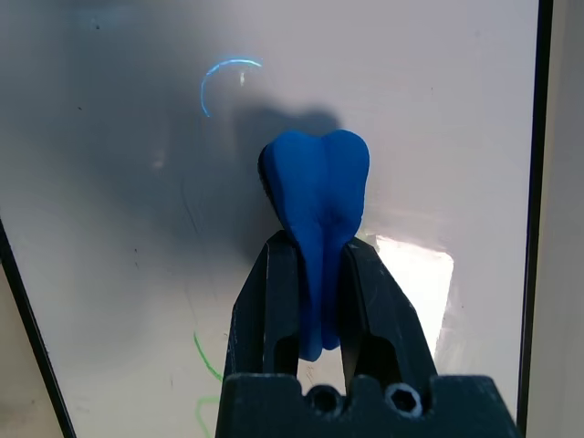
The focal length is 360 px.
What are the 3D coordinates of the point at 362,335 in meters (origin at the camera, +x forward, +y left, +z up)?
(0.080, -0.017, -0.026)

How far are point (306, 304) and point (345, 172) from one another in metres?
0.04

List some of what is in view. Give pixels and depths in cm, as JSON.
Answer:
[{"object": "eraser", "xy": [317, 197], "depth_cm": 11.1}]

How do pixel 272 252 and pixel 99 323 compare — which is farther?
pixel 99 323

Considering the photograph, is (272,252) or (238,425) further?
(272,252)

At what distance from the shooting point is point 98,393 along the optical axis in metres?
0.15

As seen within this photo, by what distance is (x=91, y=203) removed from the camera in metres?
0.13

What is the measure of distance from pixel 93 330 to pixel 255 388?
11.4cm

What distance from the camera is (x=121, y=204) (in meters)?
0.14

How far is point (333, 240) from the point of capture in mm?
114

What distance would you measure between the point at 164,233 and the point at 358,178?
0.08 meters

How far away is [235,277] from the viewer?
0.500ft

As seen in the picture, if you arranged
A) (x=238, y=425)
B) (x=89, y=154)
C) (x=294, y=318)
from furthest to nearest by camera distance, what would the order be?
(x=89, y=154) → (x=294, y=318) → (x=238, y=425)

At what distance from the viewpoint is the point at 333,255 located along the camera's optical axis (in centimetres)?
11.4

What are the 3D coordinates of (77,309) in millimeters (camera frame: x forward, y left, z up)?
(143, 84, -36)

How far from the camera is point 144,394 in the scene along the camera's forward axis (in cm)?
16.0

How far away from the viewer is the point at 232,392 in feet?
0.20

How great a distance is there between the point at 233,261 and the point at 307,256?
0.05 metres
